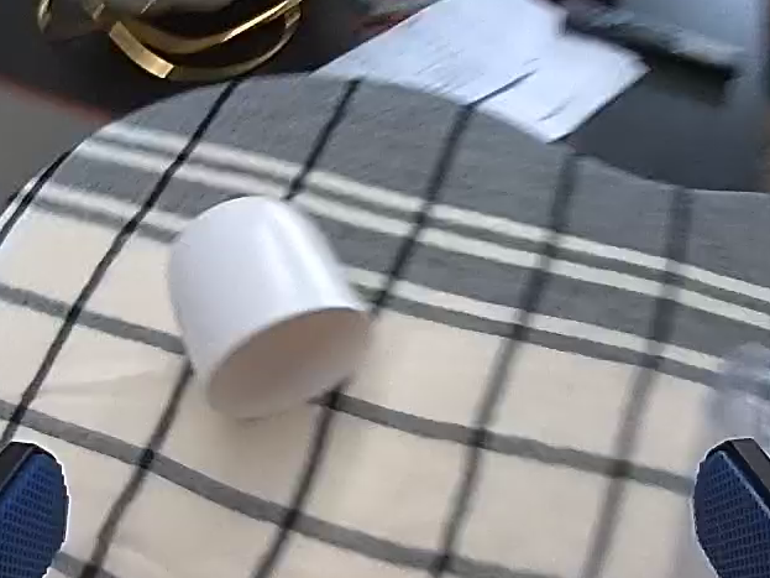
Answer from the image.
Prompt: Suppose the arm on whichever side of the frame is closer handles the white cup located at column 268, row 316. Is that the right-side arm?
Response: no

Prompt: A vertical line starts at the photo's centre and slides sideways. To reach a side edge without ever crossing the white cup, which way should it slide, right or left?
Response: right

